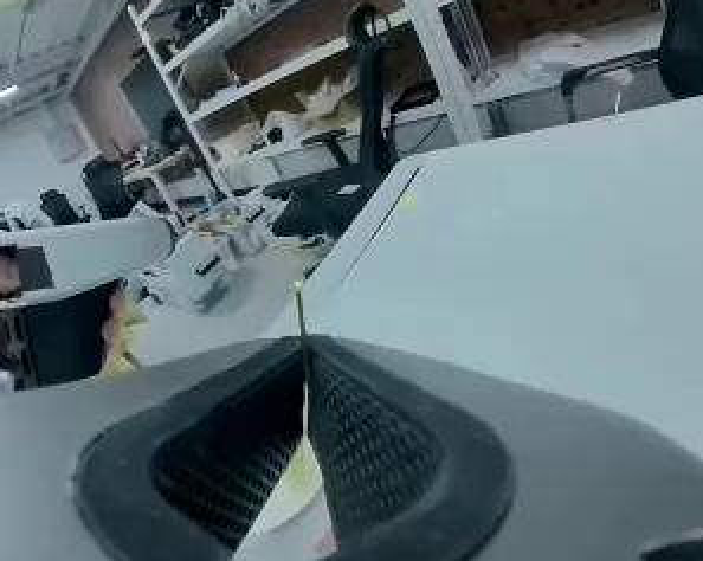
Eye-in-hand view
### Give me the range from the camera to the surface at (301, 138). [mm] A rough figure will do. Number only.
1905

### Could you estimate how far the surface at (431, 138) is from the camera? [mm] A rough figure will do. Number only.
2130

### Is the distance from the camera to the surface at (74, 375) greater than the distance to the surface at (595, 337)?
no

